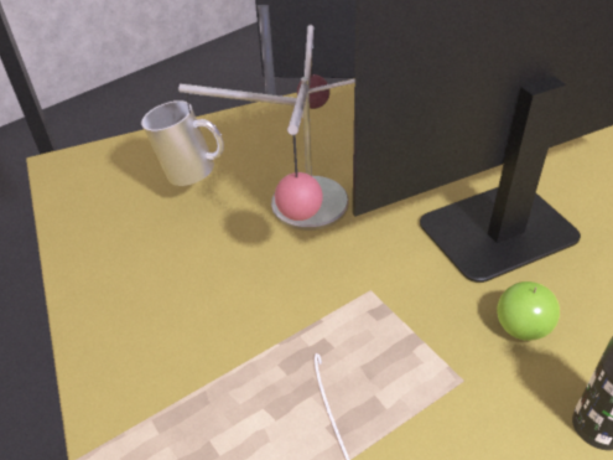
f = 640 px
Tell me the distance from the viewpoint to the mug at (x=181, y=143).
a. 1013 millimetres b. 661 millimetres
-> a
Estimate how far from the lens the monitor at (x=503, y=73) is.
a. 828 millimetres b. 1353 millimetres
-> a
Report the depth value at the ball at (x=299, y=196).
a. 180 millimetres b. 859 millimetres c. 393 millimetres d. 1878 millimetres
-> b
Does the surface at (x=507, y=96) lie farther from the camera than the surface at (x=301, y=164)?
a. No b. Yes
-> a
